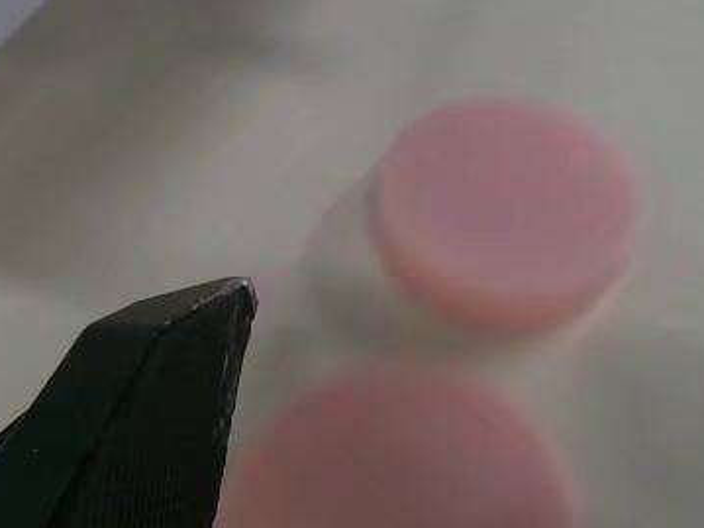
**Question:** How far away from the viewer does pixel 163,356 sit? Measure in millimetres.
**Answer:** 76mm

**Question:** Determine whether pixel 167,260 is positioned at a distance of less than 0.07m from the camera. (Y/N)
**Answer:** N

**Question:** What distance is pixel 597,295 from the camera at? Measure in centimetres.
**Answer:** 15.5cm

